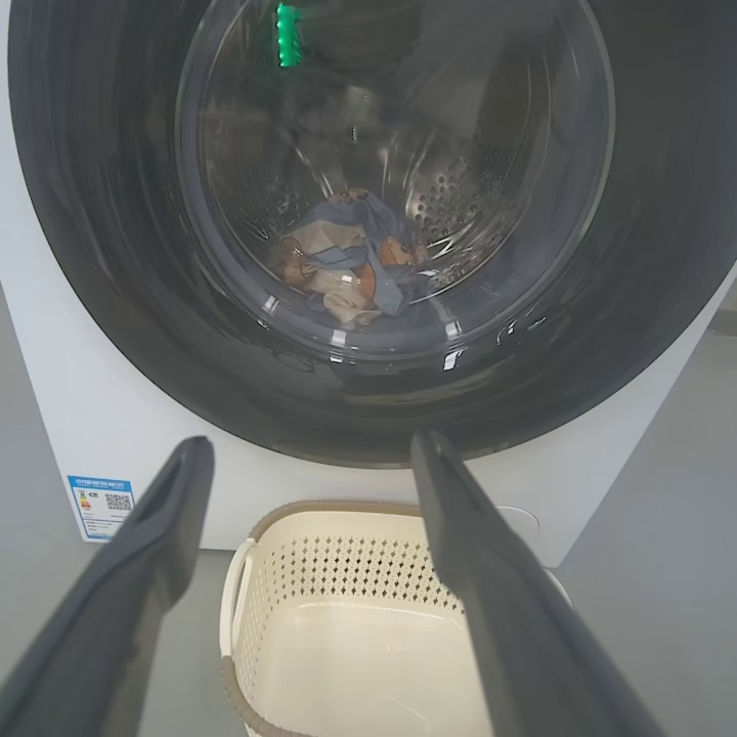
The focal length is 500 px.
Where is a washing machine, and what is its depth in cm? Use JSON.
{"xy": [371, 216], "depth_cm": 43.3}
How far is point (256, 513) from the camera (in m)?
0.523
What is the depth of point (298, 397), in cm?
39.8
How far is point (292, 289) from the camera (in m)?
0.444
